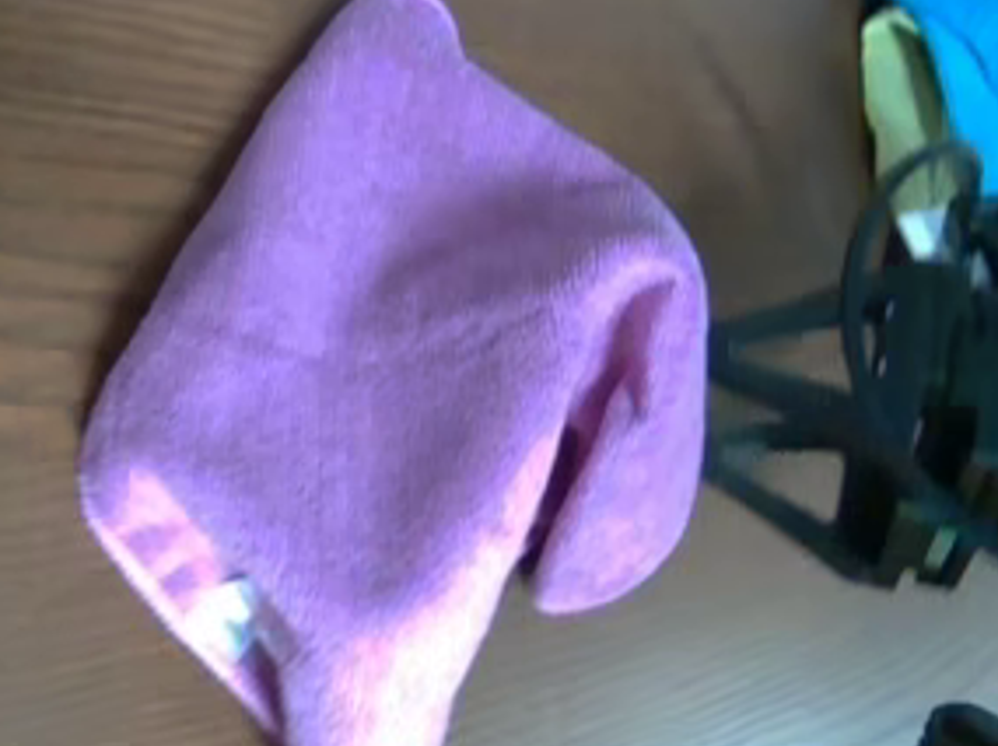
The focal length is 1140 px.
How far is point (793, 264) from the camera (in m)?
0.512
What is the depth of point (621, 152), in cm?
44.4
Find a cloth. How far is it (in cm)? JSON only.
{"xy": [397, 418], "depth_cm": 28.4}
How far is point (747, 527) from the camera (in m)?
0.464
